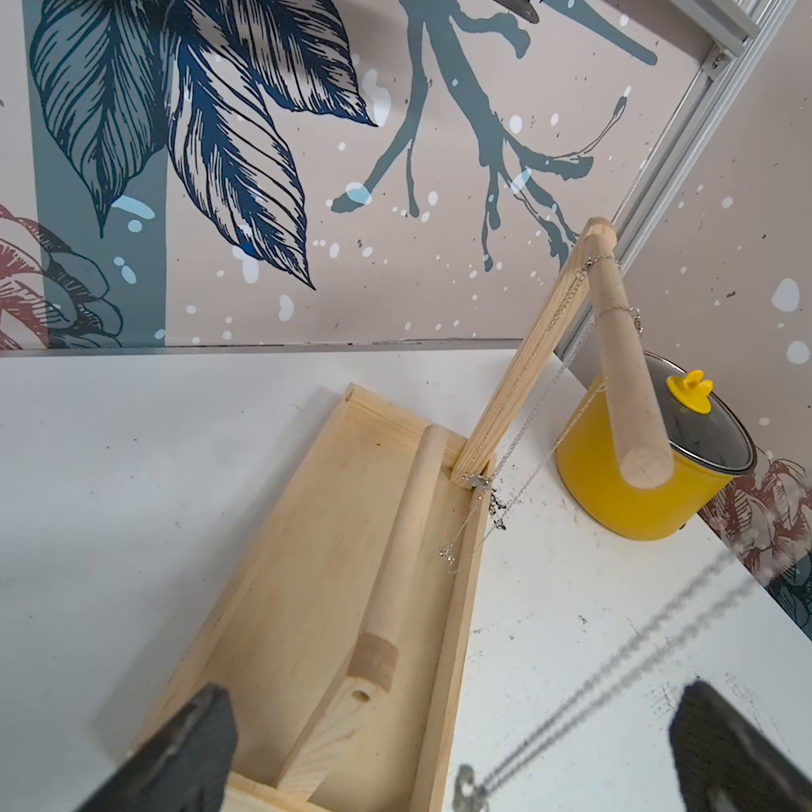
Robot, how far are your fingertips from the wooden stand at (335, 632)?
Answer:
~270 mm
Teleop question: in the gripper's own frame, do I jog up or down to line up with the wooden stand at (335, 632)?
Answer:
down
